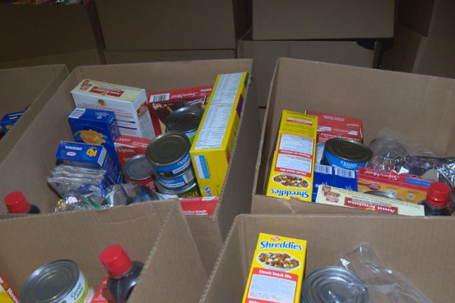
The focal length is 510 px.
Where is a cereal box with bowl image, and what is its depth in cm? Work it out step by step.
Location: (294, 158)
Opposite edges: (288, 199), (299, 113)
Span in pixels = √((299 - 288)² + (199 - 113)²) = 87 px
Real span ≈ 14.9 cm
Distance = focal length · real span / span in pixels = 510 · 14.9 / 87 = 87.3 cm
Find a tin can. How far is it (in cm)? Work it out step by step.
Location: (345, 153)
Opposite edges: (322, 151), (371, 157)
Span in pixels = √((371 - 322)² + (157 - 151)²) = 49 px
Real span ≈ 9.2 cm
Distance = focal length · real span / span in pixels = 510 · 9.2 / 49 = 95.8 cm
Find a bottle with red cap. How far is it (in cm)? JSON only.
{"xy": [120, 274], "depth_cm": 68.2}
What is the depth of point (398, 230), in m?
0.74
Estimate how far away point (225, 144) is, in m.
0.86
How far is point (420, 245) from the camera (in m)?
0.75
